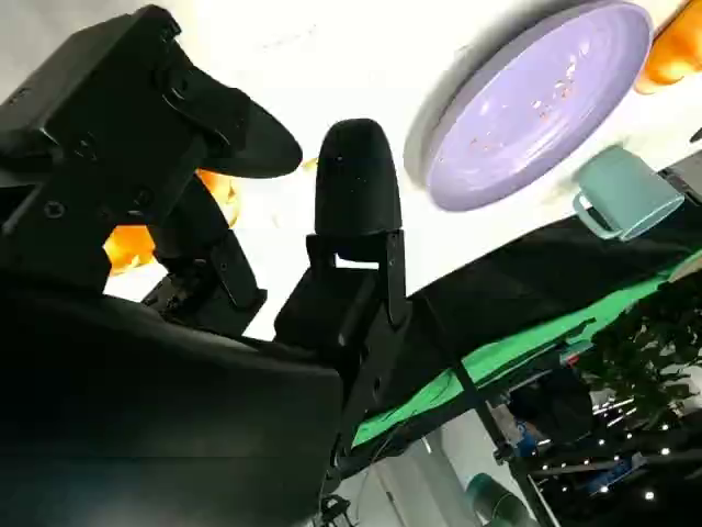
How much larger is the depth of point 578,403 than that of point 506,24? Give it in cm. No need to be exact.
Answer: 251 cm
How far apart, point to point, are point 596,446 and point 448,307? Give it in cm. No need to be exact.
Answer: 447 cm
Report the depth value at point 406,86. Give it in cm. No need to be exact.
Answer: 27 cm
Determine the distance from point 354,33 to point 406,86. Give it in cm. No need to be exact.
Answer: 6 cm
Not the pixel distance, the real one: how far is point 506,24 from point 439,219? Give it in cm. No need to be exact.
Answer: 21 cm
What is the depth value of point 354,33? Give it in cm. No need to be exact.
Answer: 22 cm
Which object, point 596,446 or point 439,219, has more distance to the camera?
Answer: point 596,446
